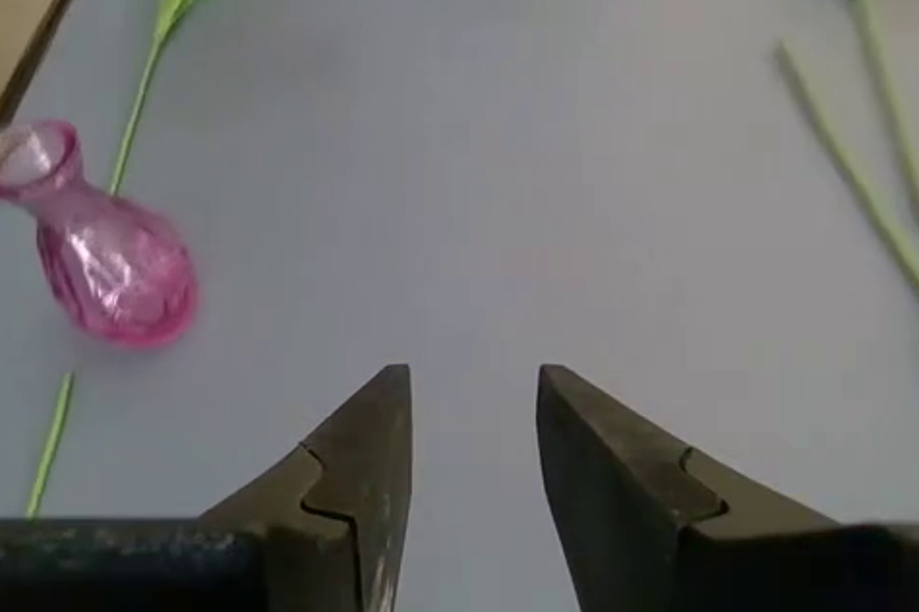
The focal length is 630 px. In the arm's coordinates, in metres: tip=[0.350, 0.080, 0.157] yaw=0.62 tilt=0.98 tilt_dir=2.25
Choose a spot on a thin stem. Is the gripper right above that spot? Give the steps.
Thin stem: at (805, 93)
Going straight down, the gripper lands at: (484, 577)
Gap right in the picture ≈ 0.202 m
Gap up in the picture ≈ 0.252 m
Picture right, in the arm's axes = (cos(yaw), sin(yaw)) = (cos(0.62), sin(0.62)) = (0.814, 0.581)
Picture up, in the arm's axes = (-sin(yaw), cos(yaw)) = (-0.581, 0.814)
Move = gap right · picture right + gap up · picture up = 0.202 · (0.814, 0.581) + 0.252 · (-0.581, 0.814) = (0.018, 0.322) m
Goal = tip + move = (0.350, 0.080) + (0.018, 0.322) = (0.368, 0.402) m
Length of the move = √(0.018² + 0.322²) = 0.323 m
Lined up (within 0.02 m)? 0.323 ≥ 0.02, so no
